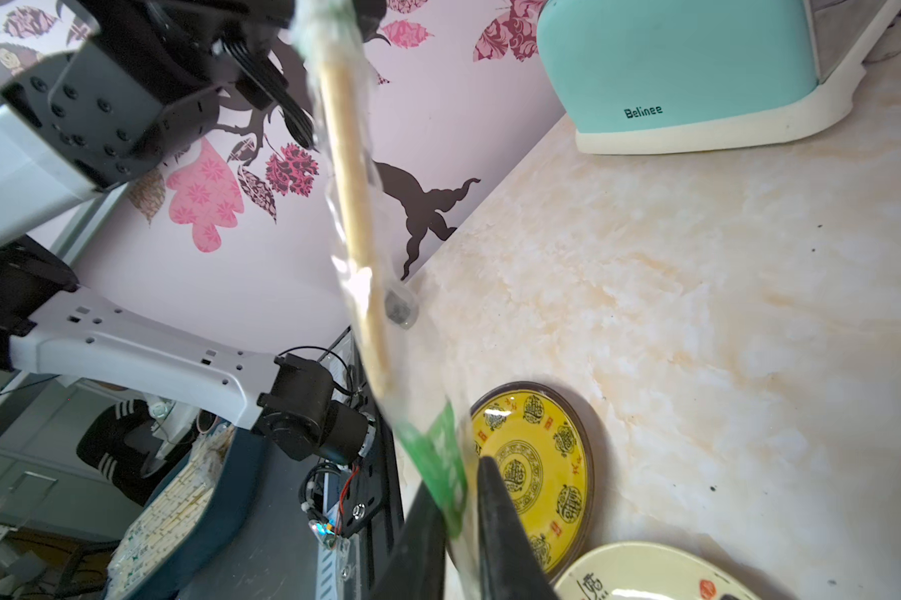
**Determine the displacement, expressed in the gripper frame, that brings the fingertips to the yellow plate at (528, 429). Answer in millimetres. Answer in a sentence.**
Using the gripper's own axes, the move from the fingertips to the yellow plate at (528, 429) is 59mm to the right, 157mm down and 158mm forward.

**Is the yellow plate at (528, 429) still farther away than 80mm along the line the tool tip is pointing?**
Yes

